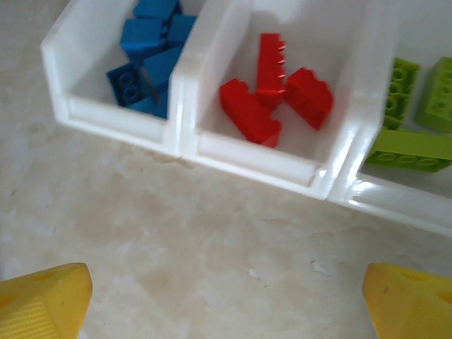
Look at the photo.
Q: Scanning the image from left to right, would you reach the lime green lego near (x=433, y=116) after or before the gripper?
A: after
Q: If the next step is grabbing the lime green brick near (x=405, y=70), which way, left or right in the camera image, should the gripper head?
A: right
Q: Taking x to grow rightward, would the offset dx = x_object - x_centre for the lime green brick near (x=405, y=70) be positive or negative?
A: positive
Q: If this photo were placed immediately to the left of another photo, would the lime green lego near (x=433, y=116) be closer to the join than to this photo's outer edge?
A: yes
